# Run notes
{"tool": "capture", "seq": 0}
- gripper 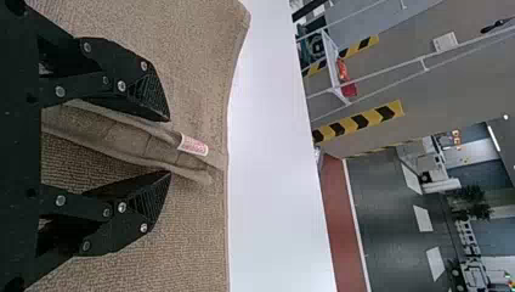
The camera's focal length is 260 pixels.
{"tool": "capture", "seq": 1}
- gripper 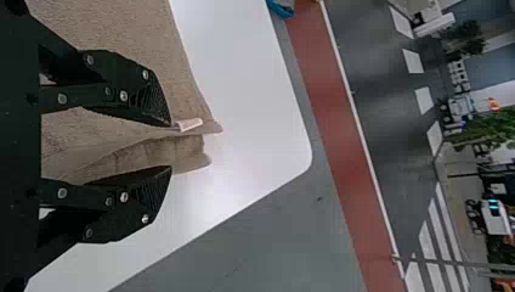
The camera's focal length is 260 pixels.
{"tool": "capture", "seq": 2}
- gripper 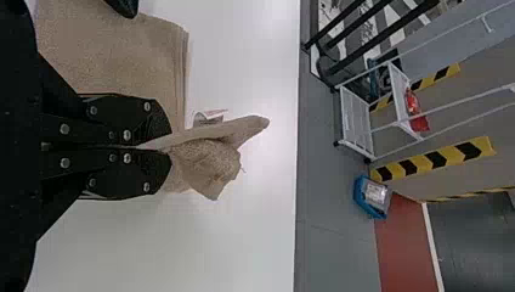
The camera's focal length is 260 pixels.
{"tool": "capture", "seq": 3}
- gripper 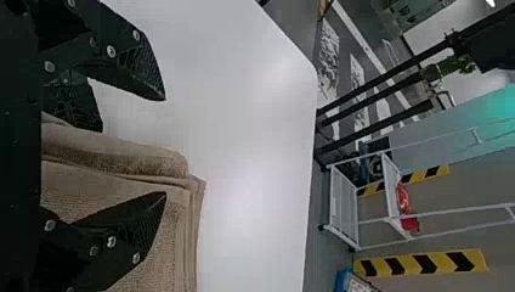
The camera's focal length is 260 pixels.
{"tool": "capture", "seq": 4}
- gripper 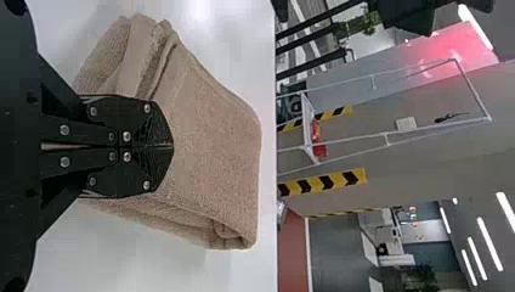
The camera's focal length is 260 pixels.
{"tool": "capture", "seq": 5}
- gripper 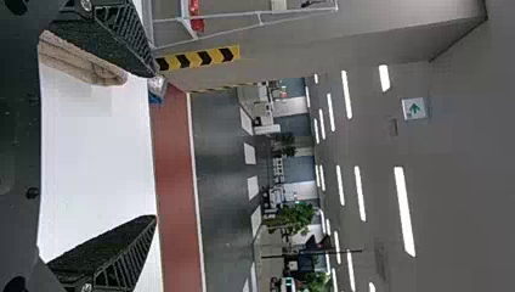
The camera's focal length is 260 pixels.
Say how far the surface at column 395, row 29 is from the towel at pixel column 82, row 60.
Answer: 7.4 feet
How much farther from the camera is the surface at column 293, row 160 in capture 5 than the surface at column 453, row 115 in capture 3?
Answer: 27.1 feet
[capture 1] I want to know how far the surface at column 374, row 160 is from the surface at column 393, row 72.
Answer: 7.4 feet
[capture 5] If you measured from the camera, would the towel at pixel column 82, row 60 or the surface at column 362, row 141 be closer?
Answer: The towel at pixel column 82, row 60
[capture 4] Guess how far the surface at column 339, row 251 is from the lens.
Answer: 13.3 feet
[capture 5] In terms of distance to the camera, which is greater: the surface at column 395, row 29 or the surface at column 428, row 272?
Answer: The surface at column 428, row 272
